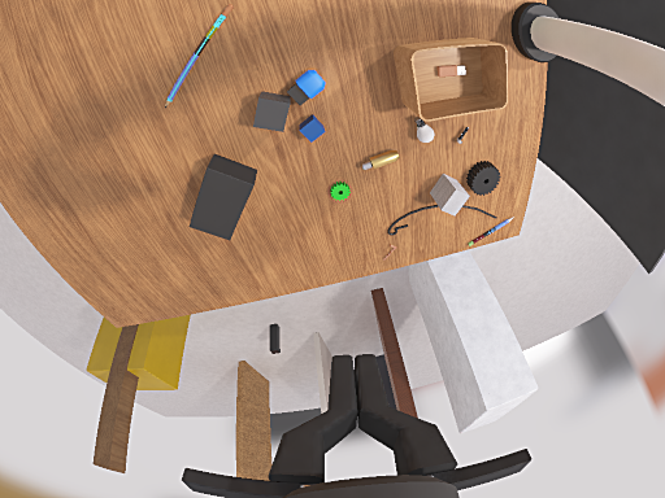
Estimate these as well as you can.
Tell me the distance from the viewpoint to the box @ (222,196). 13.8 inches.
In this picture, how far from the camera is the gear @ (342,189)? 16.0 inches.
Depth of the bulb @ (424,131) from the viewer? 13.5 inches.
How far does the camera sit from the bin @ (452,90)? 12.6 inches.
